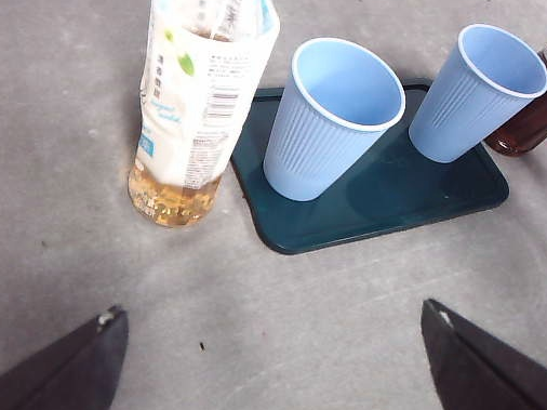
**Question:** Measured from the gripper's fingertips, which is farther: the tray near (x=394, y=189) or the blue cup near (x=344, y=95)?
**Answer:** tray

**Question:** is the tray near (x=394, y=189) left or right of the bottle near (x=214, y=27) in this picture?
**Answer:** right

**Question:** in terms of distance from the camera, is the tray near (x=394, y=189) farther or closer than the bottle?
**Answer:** farther

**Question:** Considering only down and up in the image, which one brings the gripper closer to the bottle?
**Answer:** up

